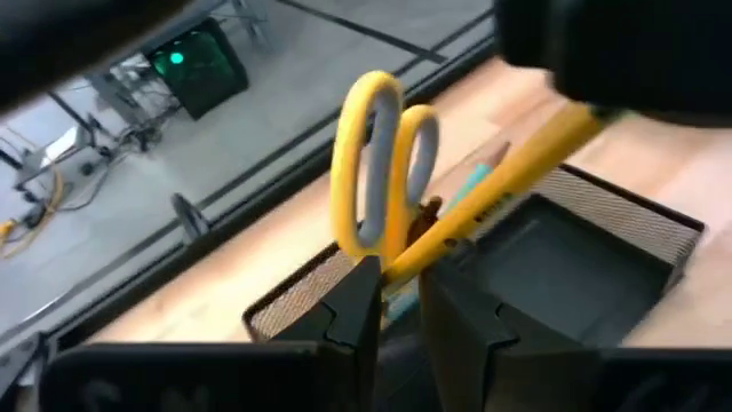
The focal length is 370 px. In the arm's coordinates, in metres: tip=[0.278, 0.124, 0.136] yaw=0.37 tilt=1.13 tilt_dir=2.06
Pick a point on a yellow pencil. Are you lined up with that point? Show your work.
Yellow pencil: pixel (503, 189)
Where the gripper would land, going straight down: below the image
Gap right in the image ≈ 0.025 m
Gap up in the image ≈ -0.013 m, ignoring height (the point only appears above the landing spot because of the viewpoint)
Image right, in the arm's axes = (cos(yaw), sin(yaw)) = (cos(0.37), sin(0.37)) = (0.932, 0.362)
Image up, in the arm's axes = (-sin(yaw), cos(yaw)) = (-0.362, 0.932)
Move = gap right × image right + gap up × image up = 0.025 × (0.932, 0.362) + (-0.013) × (-0.362, 0.932) = (0.028, -0.003) m
Target = tip + move = (0.278, 0.124) + (0.028, -0.003) = (0.306, 0.121) m
Length of the move = √(0.028² + (-0.003)²) = 0.028 m
Lined up (within 0.02 m)? 0.028 ≥ 0.02, so no
